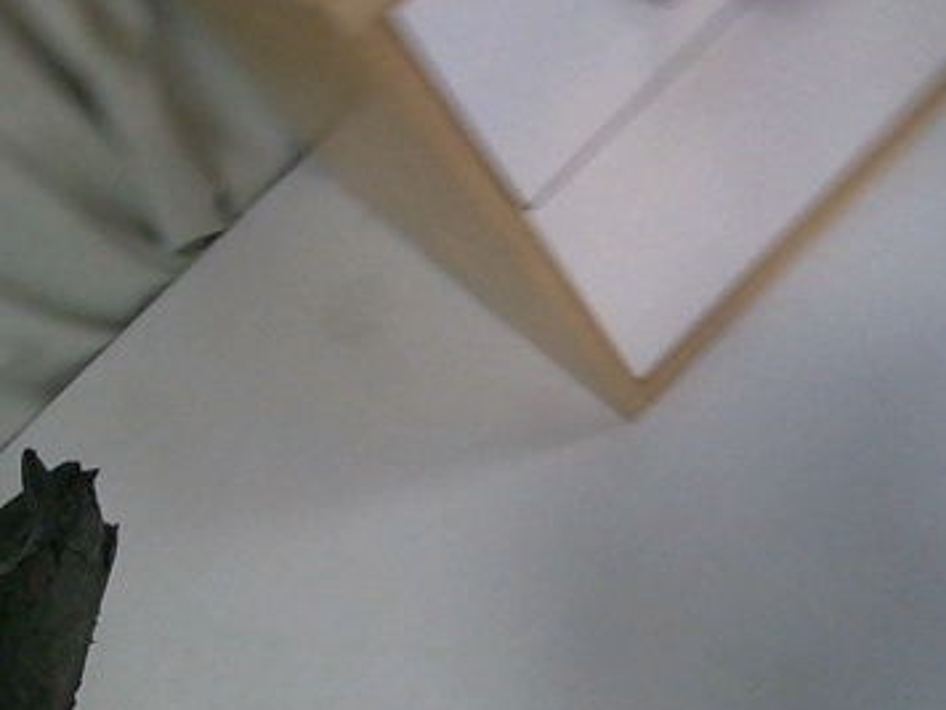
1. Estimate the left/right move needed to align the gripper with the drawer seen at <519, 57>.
2 centimeters to the right
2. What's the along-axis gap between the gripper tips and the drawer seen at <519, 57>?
21 centimeters
